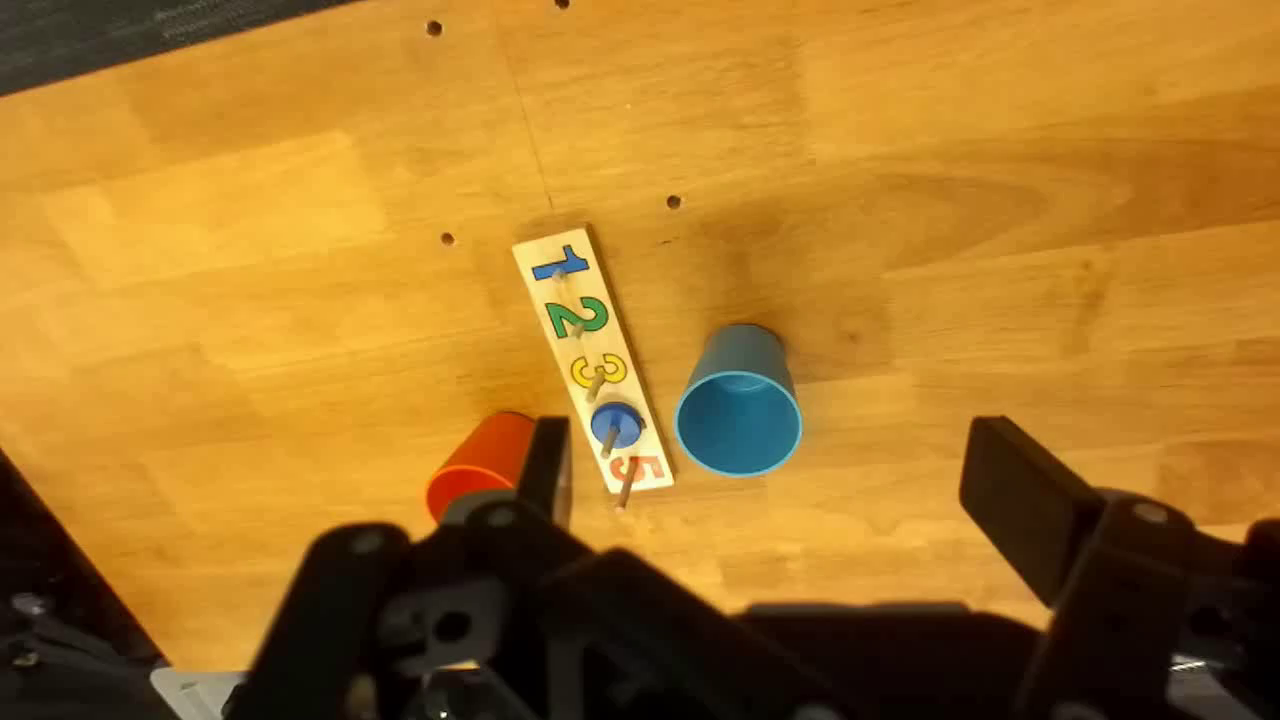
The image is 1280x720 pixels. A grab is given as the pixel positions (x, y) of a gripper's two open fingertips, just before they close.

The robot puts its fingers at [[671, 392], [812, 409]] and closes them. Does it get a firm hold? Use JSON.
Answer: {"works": true}

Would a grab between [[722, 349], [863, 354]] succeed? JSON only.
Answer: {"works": false, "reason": "finger_hits_object"}

